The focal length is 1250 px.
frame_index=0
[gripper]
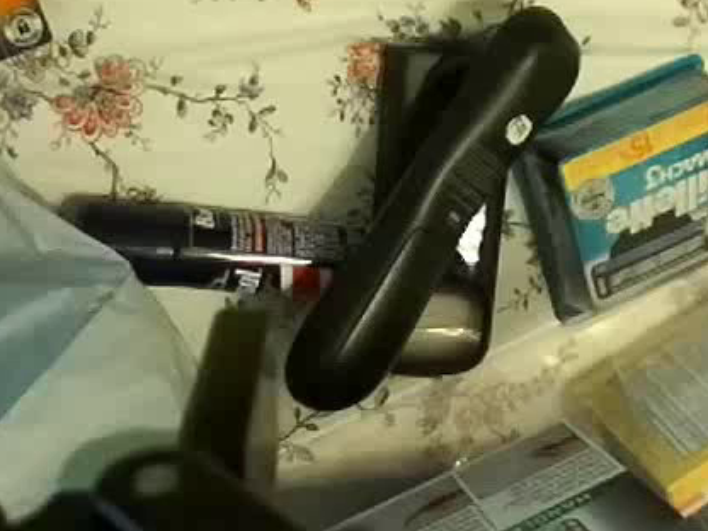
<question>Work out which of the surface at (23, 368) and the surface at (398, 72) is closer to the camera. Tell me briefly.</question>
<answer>The surface at (23, 368) is closest.</answer>
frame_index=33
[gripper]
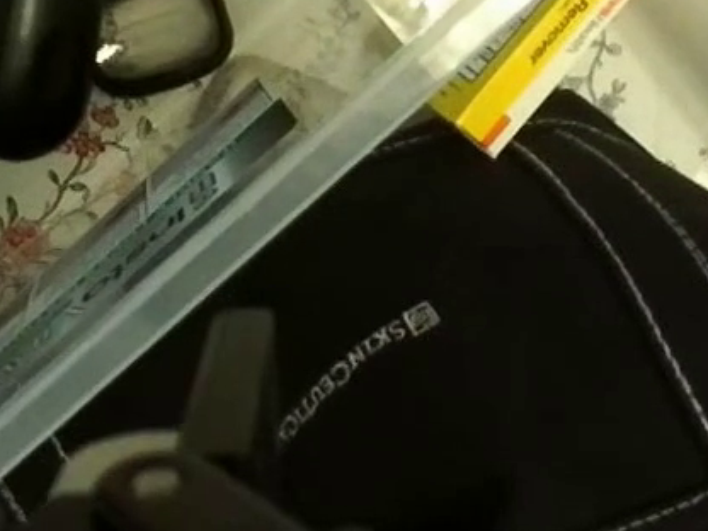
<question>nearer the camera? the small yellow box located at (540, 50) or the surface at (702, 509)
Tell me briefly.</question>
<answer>The surface at (702, 509) is nearer the lens.</answer>
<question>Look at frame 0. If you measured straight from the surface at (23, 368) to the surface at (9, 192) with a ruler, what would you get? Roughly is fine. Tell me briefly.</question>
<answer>Somewhere around 9 centimetres.</answer>
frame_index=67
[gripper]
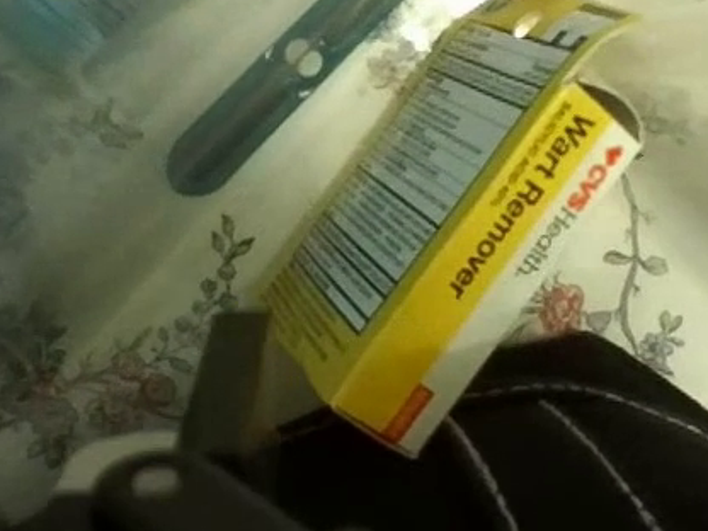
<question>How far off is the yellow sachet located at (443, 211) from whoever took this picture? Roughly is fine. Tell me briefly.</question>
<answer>I'd say 28 centimetres.</answer>
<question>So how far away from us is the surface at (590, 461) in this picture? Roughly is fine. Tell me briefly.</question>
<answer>It's 27 centimetres away.</answer>
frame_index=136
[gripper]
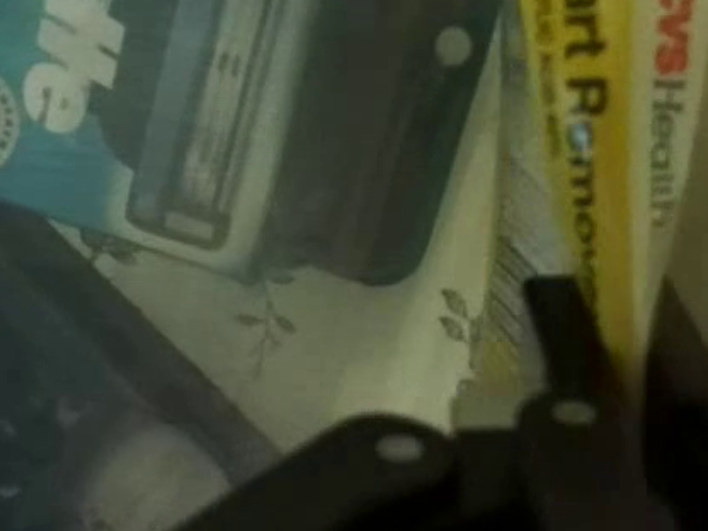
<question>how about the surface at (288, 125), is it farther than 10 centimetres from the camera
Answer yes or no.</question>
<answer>Yes</answer>
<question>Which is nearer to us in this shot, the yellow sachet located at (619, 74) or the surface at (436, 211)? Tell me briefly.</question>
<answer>Pretty sure it's the yellow sachet located at (619, 74).</answer>
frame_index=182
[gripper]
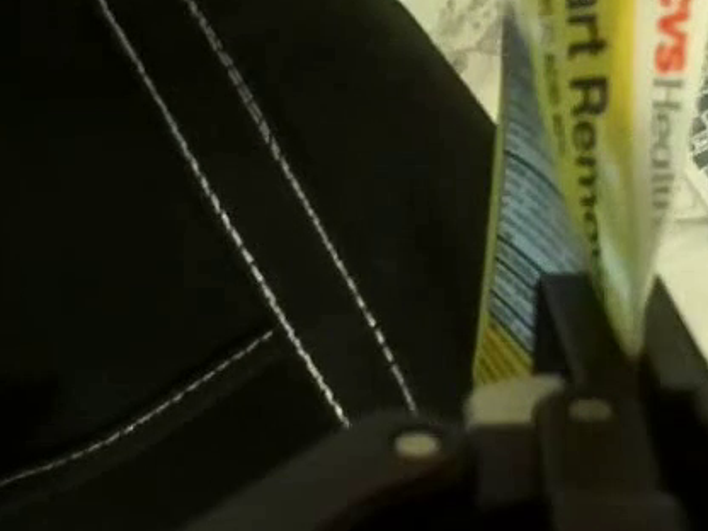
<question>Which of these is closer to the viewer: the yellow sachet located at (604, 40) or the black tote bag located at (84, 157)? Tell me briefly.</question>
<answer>The yellow sachet, by the look of it.</answer>
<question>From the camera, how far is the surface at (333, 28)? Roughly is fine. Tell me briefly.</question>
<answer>The camera is 40 centimetres from the surface at (333, 28).</answer>
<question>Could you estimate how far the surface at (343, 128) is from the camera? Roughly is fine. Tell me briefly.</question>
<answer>The depth is 39 centimetres.</answer>
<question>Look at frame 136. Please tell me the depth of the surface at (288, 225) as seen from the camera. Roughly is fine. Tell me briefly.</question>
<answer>It's about 22 centimetres away.</answer>
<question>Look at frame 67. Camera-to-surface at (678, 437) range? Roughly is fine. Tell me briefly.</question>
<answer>It's about 30 centimetres away.</answer>
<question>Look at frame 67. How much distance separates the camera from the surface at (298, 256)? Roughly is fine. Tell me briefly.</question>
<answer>Its depth is about 34 centimetres.</answer>
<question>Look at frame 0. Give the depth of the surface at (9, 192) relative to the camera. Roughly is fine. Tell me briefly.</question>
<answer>47 centimetres or so.</answer>
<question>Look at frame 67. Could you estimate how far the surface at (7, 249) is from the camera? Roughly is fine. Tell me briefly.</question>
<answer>Approximately 35 centimetres.</answer>
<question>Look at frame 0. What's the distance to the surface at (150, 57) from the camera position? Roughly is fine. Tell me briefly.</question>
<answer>Close to 51 centimetres.</answer>
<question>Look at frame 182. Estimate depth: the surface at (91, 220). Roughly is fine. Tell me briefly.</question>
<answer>The depth is 38 centimetres.</answer>
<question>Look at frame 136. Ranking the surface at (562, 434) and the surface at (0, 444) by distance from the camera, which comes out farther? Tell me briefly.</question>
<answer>The surface at (0, 444) is farther.</answer>
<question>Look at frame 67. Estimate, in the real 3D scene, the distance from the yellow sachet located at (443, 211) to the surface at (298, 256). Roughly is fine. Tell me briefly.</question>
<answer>~7 centimetres</answer>
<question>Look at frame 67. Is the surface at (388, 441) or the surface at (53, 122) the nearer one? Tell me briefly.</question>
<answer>The surface at (388, 441) sits closer.</answer>
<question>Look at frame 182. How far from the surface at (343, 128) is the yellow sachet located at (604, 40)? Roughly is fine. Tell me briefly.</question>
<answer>~25 centimetres</answer>
